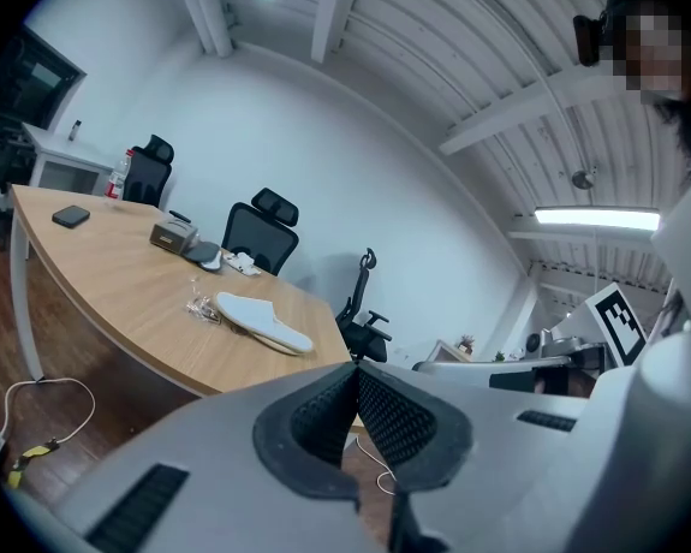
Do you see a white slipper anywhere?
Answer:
Yes.
